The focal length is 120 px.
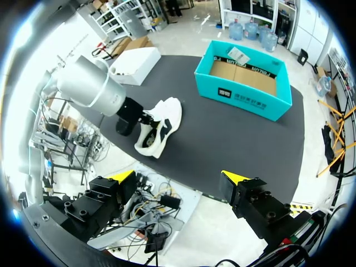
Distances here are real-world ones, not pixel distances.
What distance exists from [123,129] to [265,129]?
1.853 feet

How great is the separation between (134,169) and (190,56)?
1.231 m

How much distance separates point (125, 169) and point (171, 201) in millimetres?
748

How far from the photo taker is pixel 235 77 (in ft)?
1.728

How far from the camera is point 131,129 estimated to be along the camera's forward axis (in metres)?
0.350

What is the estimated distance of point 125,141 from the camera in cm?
59.0

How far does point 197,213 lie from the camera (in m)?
1.002

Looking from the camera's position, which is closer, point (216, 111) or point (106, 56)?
point (216, 111)

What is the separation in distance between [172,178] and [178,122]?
245 millimetres

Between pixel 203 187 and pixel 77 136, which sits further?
pixel 77 136

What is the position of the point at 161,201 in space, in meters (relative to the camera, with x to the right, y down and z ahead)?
(-0.174, 0.709, 1.029)

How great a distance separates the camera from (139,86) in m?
0.689

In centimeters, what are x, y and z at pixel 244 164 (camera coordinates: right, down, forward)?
(26.5, 13.4, 41.0)

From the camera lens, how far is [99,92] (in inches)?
8.49

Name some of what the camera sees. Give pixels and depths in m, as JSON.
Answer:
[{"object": "teal shoebox", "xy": [244, 97], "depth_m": 0.394}]

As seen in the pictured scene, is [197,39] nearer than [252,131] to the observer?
No

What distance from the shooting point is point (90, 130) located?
1.673 metres

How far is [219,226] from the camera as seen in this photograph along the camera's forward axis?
89.5 cm
